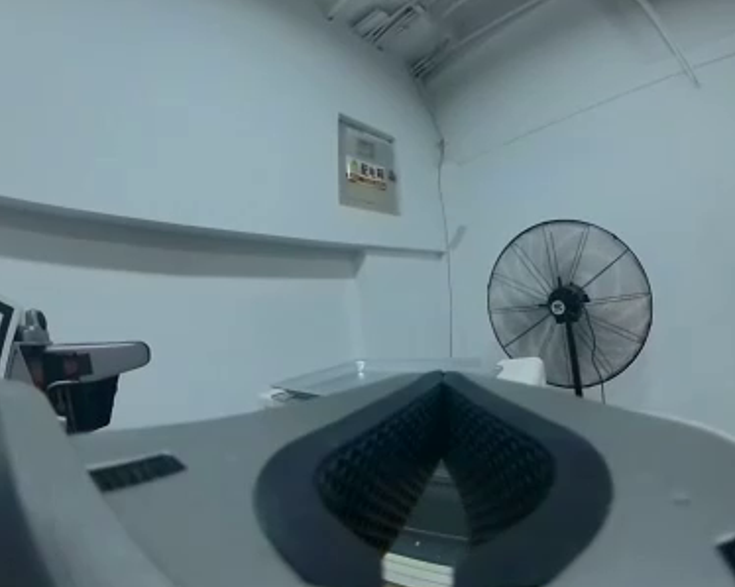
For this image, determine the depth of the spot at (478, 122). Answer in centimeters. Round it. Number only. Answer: 177
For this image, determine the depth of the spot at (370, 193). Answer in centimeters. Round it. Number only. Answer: 167
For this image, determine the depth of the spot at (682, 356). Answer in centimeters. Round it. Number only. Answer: 97
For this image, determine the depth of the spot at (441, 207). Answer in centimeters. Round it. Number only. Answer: 203
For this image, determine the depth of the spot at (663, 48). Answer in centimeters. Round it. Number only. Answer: 73
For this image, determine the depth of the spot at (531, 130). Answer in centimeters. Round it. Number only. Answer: 148
